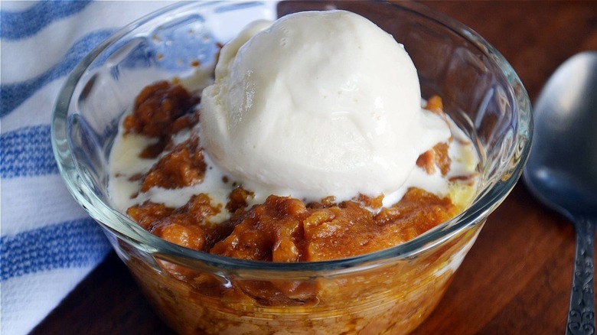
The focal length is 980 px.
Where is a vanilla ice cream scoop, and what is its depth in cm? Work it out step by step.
Location: (317, 109)
Endpoints: (202, 100), (445, 123)
Apparent size = √((445 − 202)² + (123 − 100)²) = 244 px
True size ≈ 5.8 cm
Depth = focal length × true size ÷ apparent size = 980 × 5.8 ÷ 244 = 23.3 cm
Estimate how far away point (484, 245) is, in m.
0.268
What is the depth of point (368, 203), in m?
0.236
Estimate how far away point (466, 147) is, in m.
0.269
